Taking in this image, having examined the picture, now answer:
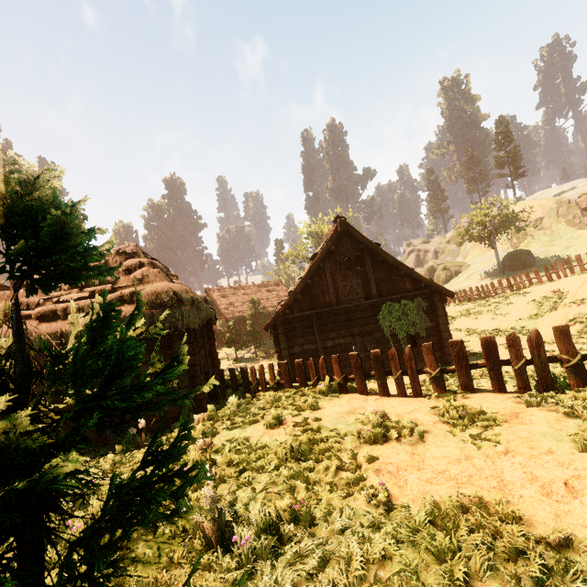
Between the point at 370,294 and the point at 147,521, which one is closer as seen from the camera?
the point at 147,521

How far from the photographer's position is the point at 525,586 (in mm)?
2396

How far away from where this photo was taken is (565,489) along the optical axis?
130 inches

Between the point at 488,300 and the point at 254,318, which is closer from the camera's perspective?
the point at 488,300

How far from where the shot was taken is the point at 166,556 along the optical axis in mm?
3297

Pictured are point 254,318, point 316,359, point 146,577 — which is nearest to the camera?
point 146,577

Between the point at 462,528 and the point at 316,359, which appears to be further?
the point at 316,359

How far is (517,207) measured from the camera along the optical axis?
168ft

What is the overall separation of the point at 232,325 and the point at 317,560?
81.4ft

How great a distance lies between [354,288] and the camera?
1483 centimetres

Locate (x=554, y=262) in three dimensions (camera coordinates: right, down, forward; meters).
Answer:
(32.15, -3.79, 36.16)

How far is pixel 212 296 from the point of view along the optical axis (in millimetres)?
38188

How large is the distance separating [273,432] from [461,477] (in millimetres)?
3612

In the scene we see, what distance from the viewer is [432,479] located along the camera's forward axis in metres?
3.89

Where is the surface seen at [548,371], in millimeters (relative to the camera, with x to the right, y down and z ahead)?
(5146, 1585, 5934)

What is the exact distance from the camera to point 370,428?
505 cm

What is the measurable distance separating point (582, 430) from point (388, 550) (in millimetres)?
3479

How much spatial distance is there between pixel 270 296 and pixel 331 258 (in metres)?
28.2

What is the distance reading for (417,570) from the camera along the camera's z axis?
270 cm

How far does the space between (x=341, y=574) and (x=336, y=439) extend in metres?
2.49

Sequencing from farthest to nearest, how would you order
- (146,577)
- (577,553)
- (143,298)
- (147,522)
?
(143,298) → (146,577) → (577,553) → (147,522)

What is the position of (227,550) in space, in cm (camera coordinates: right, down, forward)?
(-75, 291, 332)

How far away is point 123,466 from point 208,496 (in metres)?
3.70
